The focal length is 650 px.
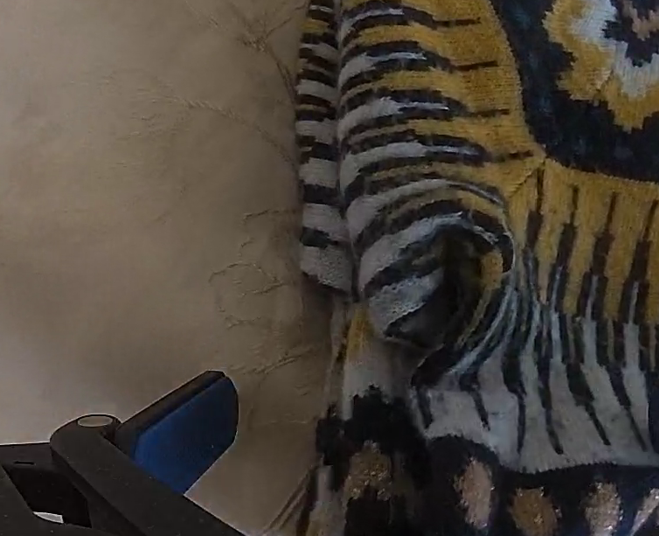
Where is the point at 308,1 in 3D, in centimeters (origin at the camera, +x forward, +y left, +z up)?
(19.2, 0.9, 8.3)

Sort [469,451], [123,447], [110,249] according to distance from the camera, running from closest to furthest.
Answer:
[123,447], [469,451], [110,249]

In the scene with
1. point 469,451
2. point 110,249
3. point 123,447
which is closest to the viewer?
point 123,447

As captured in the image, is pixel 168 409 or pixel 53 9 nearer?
pixel 168 409

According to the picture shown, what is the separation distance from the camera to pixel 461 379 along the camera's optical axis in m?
0.14

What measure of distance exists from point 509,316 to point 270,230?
69 mm

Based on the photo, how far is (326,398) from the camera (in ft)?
0.52

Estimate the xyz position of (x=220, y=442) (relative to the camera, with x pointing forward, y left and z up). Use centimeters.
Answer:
(13.2, 2.4, -3.6)

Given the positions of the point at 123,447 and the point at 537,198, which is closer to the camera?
the point at 123,447

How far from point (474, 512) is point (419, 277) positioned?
0.169ft

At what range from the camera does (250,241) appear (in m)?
0.17

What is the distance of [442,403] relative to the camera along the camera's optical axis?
134mm

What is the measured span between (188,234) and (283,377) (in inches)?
1.72

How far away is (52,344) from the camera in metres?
0.15

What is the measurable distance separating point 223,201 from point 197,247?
1.4cm

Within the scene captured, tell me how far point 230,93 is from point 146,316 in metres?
0.07

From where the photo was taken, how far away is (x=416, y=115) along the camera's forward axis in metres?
0.15

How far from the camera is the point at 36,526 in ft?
0.23

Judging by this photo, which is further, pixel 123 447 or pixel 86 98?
pixel 86 98

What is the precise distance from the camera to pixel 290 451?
157 mm

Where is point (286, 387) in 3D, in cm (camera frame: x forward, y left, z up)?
(16.3, 1.1, -3.0)

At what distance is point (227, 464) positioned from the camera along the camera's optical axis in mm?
153

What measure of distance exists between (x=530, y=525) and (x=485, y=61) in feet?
0.38
